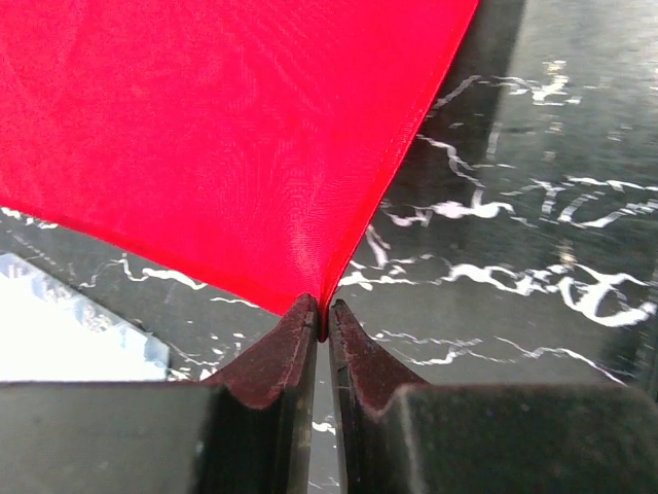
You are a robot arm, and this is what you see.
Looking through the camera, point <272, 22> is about 221 mm away.
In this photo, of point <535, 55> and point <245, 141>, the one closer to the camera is point <535, 55>.
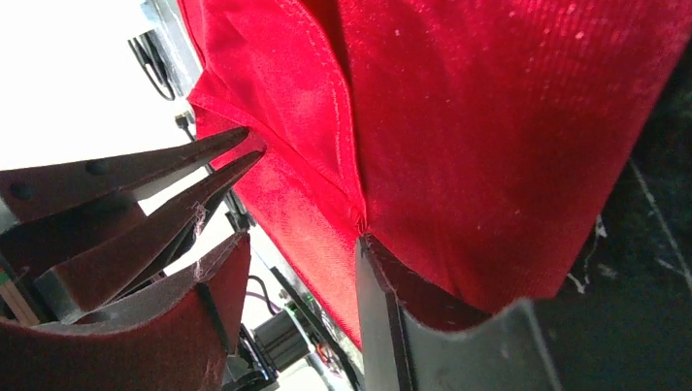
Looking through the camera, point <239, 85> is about 202 mm away.
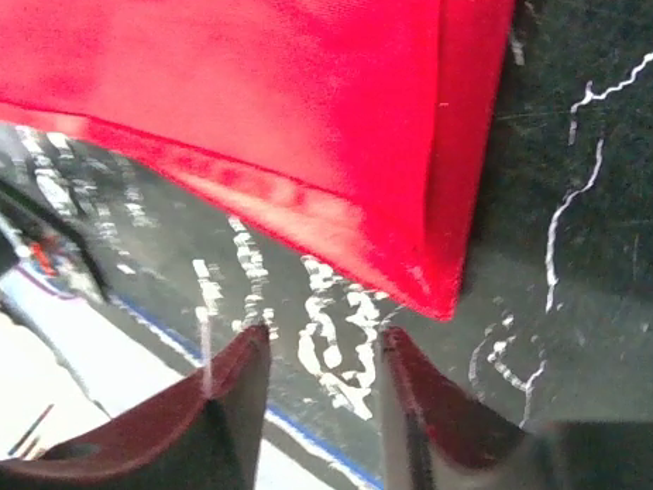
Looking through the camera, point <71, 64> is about 204 mm away.
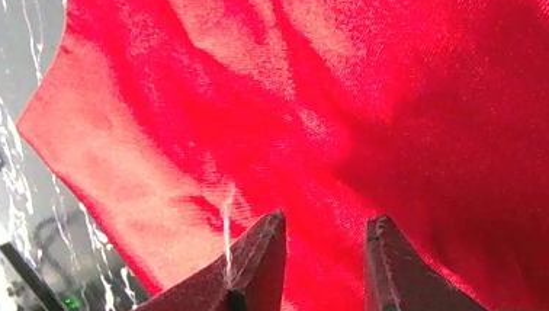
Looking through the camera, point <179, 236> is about 235 mm away.
